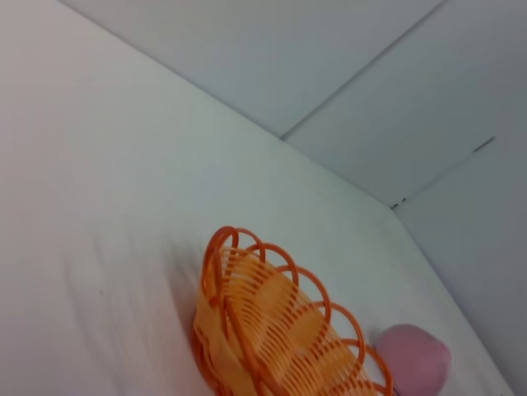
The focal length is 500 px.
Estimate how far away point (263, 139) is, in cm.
54.8
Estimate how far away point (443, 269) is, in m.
0.822
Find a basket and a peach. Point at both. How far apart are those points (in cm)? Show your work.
Basket: at (272, 331), depth ≈ 28.5 cm
Peach: at (413, 361), depth ≈ 39.1 cm
Gap in the image plane ≈ 12.3 cm
Depth gap = 39.1 − 28.5 = 10.6 cm
Straight-line distance = √(gap in the image plane² + depth gap²) = √(12.3² + 10.6²) = 16.2 cm
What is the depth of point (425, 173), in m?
0.817
